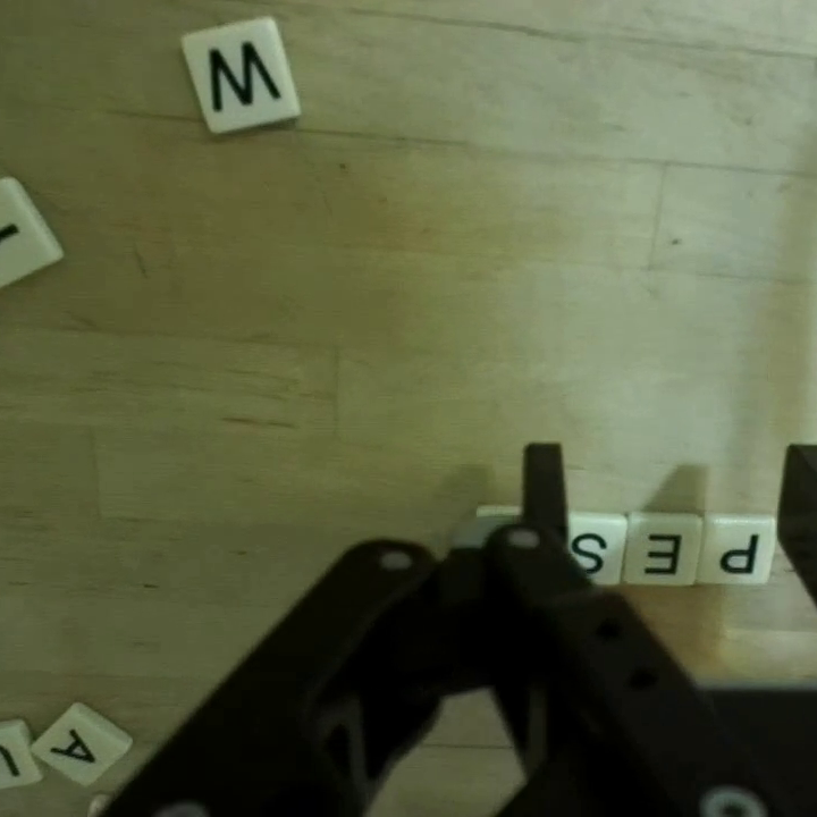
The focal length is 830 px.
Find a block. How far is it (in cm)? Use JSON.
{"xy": [84, 743], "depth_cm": 22.0}
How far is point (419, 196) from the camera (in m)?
0.179
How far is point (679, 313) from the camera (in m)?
0.191
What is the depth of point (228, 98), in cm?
16.9
